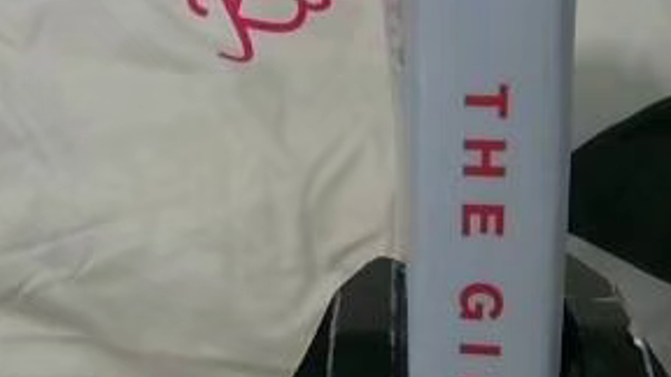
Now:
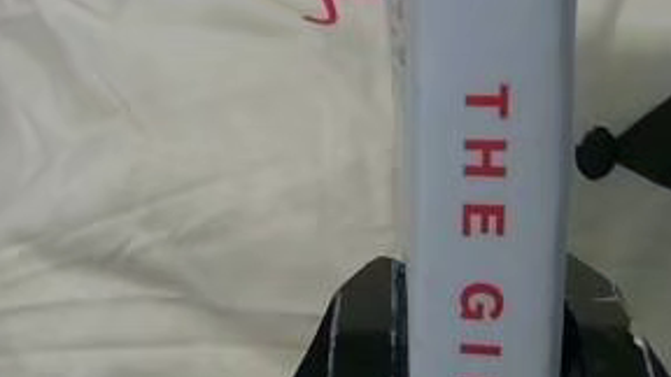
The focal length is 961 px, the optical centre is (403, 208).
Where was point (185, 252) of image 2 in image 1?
[87, 290]
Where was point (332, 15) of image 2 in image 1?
[247, 52]
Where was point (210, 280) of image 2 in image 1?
[113, 320]
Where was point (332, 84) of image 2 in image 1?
[244, 123]
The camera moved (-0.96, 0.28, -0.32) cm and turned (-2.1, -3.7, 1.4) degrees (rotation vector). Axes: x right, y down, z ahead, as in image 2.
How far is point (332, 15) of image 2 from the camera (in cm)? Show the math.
Same point in image 1: (247, 52)
Lens distortion: small
Corrected for the turn = (247, 52) rotated by (2.1, 3.7, -1.4) degrees = (305, 20)
Disparity in x = 305 - 332 = -27 px
Pixels from centre = 305 - 403 = -98 px
Depth = (focal length * move right - pixels from centre * move ahead) / disparity = (961 * (-0.96) - (-98) * (-0.32)) / (-27) = (-922.56 - 31.36) / (-27) = -953.92 / (-27) = 35.3 cm
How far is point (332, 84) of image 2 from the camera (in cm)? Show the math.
Same point in image 1: (244, 123)
Lens distortion: small
Corrected for the turn = (244, 123) rotated by (2.1, 3.7, -1.4) degrees = (304, 91)
Disparity in x = 304 - 332 = -28 px
Pixels from centre = 304 - 403 = -99 px
Depth = (focal length * move right - pixels from centre * move ahead) / disparity = (961 * (-0.96) - (-99) * (-0.32)) / (-28) = (-922.56 - 31.68) / (-28) = -954.24 / (-28) = 34.1 cm
